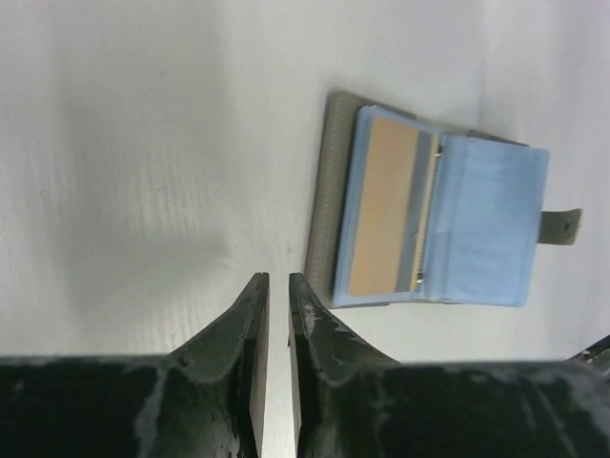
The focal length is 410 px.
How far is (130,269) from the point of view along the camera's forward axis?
0.151 m

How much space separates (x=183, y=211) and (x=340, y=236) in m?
0.076

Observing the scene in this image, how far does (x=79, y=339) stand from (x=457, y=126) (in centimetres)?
22.6

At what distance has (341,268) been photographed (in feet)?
0.643

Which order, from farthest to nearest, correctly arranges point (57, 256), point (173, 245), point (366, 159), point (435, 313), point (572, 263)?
point (572, 263) → point (435, 313) → point (366, 159) → point (173, 245) → point (57, 256)

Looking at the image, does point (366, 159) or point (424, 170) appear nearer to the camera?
point (366, 159)

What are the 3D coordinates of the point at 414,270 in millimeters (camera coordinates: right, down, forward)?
(60, 23, 230)

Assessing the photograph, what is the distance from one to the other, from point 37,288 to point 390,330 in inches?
7.00

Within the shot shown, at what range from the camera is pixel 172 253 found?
0.524ft

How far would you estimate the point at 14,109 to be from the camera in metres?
0.124

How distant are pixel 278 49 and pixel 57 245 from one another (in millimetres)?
117

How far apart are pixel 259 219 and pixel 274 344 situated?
61 millimetres

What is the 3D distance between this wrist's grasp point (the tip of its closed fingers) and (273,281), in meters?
0.040

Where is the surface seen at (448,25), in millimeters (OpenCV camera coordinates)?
(80, -114, 233)

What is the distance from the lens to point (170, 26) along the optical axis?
0.148 meters

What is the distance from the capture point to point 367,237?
202mm

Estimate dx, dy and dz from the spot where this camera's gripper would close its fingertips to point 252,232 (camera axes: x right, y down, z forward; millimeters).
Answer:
(-14, -18, 30)

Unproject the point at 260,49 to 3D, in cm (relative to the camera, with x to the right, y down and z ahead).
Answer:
(-1.9, -7.5, 17.0)

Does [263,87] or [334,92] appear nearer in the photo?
[263,87]

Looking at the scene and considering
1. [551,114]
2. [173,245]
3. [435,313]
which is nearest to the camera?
[173,245]

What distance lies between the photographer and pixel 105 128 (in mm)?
140

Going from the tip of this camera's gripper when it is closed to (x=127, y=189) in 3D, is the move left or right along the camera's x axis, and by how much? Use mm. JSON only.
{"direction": "left", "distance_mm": 55}

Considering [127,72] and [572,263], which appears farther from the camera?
[572,263]

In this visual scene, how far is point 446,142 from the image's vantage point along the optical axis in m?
0.236

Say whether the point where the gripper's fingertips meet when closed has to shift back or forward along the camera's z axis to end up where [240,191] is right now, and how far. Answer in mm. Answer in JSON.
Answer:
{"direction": "forward", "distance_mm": 24}

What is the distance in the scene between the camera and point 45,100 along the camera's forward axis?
0.422 feet

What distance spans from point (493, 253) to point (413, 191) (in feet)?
0.231
